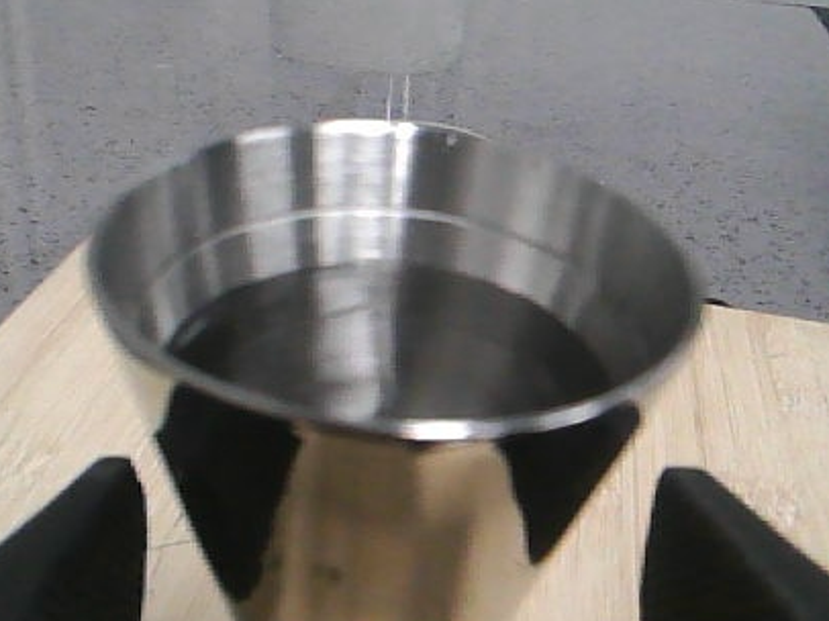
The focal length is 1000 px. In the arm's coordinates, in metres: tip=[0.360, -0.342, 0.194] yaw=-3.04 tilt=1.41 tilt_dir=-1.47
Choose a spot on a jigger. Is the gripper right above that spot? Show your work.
Jigger: pixel (395, 336)
Going straight down, the gripper lands at: (399, 532)
Error right in the image ≈ -0.001 m
Error up in the image ≈ 0.019 m
Image right, in the arm's axes = (cos(yaw), sin(yaw)) = (cos(-3.04), sin(-3.04)) = (-0.995, -0.101)
Image up, in the arm's axes = (-sin(yaw), cos(yaw)) = (0.101, -0.995)
Move = error right × image right + error up × image up = -0.001 × (-0.995, -0.101) + 0.019 × (0.101, -0.995) = (0.003, -0.019) m
Goal = tip + move = (0.360, -0.342) + (0.003, -0.019) = (0.363, -0.361) m
Length of the move = √(0.003² + (-0.019)²) = 0.019 m
Lined up (within 0.02 m)? 0.019 < 0.02, so yes
